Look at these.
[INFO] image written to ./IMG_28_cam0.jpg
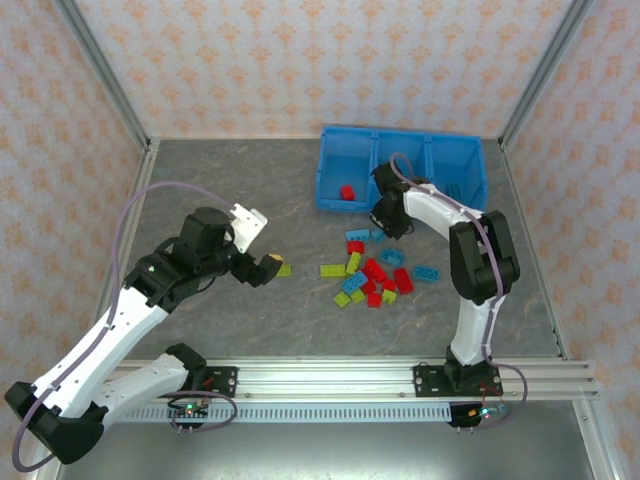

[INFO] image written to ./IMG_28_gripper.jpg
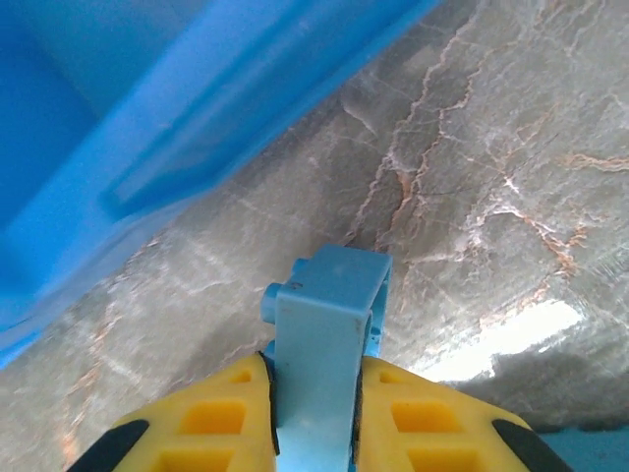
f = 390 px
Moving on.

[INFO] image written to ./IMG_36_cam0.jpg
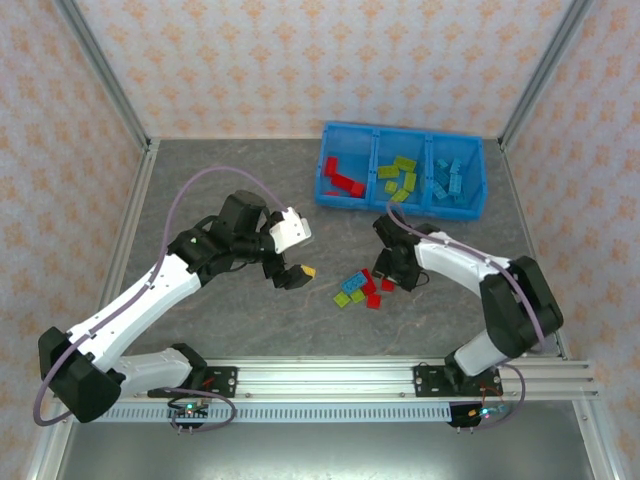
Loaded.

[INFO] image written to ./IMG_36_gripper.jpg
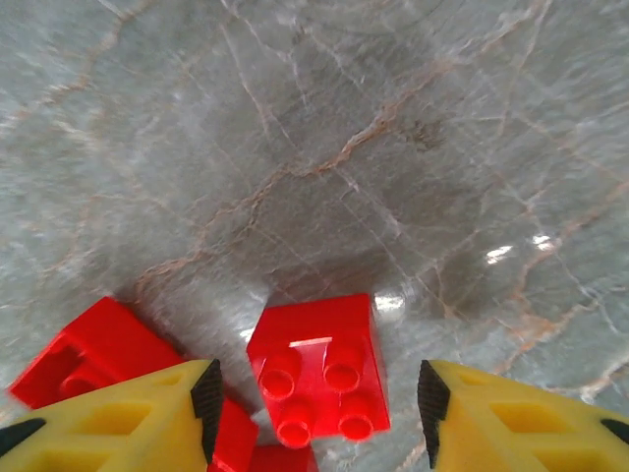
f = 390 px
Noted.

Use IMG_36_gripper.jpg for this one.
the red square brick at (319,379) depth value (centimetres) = 9.7
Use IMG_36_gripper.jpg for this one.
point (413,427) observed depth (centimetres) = 12.2
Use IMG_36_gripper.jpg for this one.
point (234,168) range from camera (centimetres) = 10.0
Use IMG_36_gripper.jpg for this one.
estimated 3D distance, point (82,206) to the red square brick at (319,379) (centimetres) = 8.2
